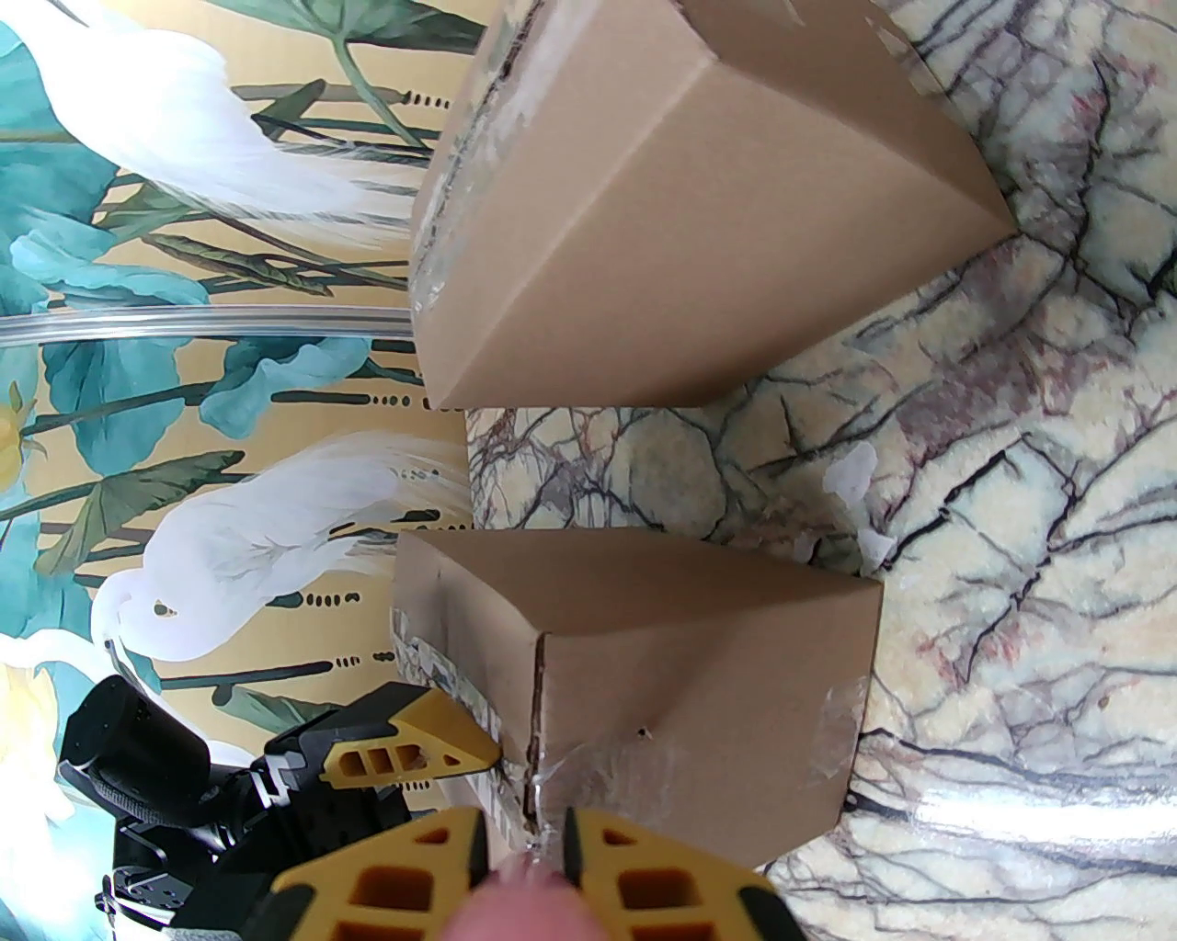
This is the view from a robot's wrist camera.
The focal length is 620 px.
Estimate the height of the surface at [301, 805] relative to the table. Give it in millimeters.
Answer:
About 240 mm
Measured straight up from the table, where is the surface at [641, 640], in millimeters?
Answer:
About 128 mm
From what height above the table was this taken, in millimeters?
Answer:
About 231 mm
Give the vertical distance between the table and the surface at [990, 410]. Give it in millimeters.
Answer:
About 0 mm
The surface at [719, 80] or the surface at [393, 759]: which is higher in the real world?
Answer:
The surface at [393, 759]
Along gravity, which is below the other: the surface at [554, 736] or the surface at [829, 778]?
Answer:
The surface at [829, 778]
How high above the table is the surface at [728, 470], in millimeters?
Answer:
About 0 mm
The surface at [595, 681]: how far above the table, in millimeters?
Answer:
About 144 mm
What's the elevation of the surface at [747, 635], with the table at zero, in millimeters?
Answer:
About 83 mm
